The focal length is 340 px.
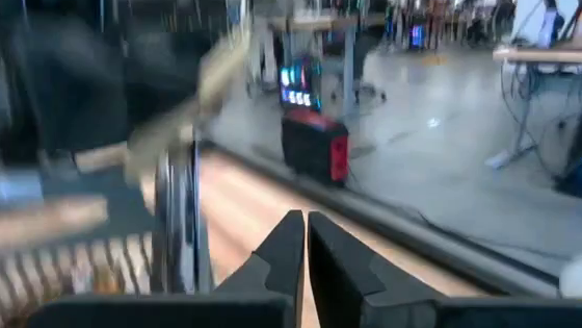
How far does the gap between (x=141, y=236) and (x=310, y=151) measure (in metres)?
1.89

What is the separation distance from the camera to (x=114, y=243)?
0.690 feet

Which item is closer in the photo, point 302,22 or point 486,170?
point 486,170

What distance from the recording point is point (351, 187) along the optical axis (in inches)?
85.22

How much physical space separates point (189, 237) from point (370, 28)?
3.47 meters

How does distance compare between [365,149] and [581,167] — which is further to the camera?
[365,149]

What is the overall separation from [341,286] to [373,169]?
239.6 centimetres

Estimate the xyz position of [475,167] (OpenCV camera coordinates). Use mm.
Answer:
(1262, 22, 2375)

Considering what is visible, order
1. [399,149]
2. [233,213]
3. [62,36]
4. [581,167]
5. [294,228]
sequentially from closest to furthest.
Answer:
[294,228] < [62,36] < [233,213] < [581,167] < [399,149]

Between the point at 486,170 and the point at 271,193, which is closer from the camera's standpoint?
the point at 271,193

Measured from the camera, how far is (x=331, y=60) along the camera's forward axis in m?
3.54

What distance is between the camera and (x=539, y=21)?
6.874 ft

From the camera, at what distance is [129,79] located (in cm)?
14.6

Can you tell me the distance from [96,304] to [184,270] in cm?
20.2

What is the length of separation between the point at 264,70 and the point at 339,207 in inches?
171.31

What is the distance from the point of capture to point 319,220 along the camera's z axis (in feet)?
0.31

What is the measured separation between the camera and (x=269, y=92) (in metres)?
4.50

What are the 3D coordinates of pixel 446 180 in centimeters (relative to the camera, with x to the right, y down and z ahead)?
(99.8, 10.8, 222.5)

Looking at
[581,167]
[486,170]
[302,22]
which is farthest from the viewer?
[302,22]

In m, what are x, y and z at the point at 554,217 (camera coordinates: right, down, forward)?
(1.382, 0.280, 1.832)

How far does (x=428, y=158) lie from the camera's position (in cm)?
252.4

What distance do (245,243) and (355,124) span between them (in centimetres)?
292.0

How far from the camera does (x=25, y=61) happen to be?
13.6 centimetres
